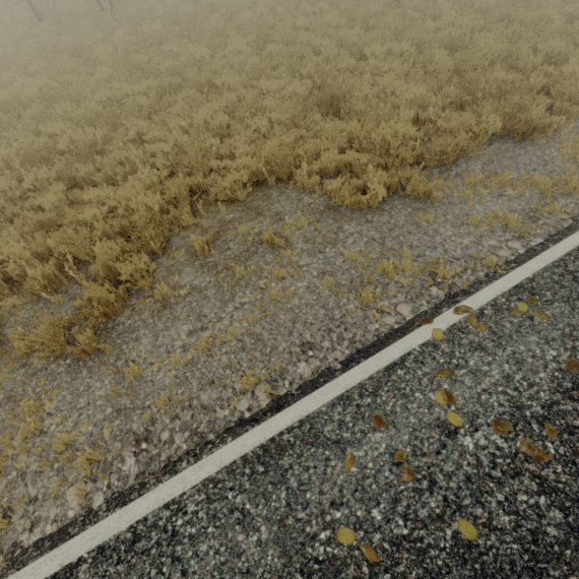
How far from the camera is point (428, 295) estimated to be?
4.18 m

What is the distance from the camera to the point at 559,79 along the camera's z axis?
22.0 feet

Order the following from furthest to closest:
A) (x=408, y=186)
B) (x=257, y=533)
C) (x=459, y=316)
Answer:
1. (x=408, y=186)
2. (x=459, y=316)
3. (x=257, y=533)

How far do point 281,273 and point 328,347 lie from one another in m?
1.28

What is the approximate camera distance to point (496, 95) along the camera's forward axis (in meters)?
6.57

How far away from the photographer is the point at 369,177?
540 centimetres

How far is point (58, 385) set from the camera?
12.8ft

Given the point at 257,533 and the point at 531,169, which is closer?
the point at 257,533

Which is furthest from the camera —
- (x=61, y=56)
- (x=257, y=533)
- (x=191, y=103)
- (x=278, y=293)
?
(x=61, y=56)

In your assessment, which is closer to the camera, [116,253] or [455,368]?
[455,368]

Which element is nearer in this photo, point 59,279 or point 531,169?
point 59,279

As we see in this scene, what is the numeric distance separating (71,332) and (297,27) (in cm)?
1256

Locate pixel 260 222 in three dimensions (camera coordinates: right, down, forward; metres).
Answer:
(-0.48, -1.11, 5.33)

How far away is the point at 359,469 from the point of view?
2950 millimetres

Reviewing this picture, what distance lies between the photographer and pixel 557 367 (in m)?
3.33

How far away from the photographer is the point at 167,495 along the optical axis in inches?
118

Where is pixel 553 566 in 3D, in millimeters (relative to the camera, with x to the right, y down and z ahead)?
(1909, 2002, 2450)

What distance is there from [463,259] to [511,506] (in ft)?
9.50

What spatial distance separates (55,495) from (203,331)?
2.10 m

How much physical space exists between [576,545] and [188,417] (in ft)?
11.2

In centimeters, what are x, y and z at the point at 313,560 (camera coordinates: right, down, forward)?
(18, 210, 260)

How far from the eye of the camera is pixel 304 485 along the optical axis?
292cm

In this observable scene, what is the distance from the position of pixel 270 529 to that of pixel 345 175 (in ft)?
17.0
